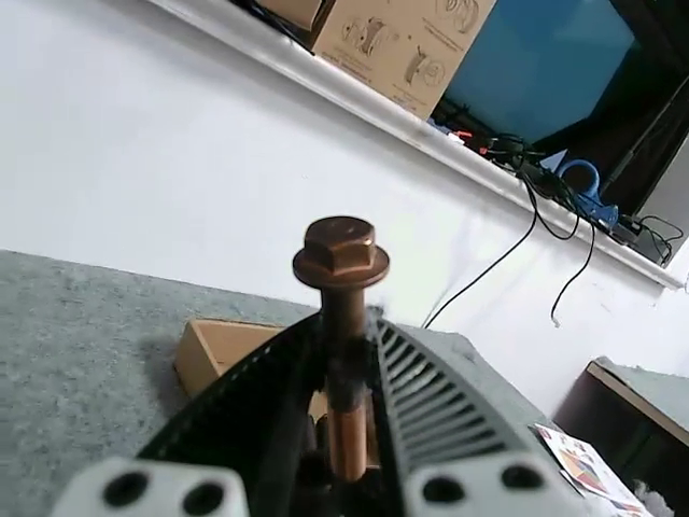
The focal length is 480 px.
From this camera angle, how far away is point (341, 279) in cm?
11.2

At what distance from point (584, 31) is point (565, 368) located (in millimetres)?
654

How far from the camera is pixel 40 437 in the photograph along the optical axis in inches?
10.74

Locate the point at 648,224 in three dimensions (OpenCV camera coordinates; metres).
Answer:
(0.649, -0.075, 1.042)

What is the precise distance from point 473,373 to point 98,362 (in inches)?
20.20

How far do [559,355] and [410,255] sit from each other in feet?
1.67

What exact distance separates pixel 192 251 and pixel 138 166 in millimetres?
105

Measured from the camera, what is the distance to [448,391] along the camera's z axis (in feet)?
0.33

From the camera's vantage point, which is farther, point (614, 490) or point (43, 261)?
point (614, 490)

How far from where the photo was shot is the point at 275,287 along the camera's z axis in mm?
586

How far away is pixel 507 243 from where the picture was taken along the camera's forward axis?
76.3cm

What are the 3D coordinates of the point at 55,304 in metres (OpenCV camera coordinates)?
(-0.235, 0.036, 0.395)

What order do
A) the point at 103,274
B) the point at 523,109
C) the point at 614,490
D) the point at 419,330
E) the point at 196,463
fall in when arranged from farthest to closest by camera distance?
the point at 523,109 → the point at 419,330 → the point at 614,490 → the point at 103,274 → the point at 196,463

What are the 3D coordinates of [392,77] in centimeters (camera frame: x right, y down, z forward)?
(5.3, -20.5, 54.5)

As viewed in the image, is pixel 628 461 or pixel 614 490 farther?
pixel 628 461

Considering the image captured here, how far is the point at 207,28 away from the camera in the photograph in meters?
0.39

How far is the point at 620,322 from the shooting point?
41.05 inches

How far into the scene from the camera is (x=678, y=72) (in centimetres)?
93.1

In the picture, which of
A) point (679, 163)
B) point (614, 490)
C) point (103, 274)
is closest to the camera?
point (103, 274)

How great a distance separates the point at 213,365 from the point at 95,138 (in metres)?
0.22

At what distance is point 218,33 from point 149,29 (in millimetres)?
54

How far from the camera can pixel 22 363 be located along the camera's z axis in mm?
319
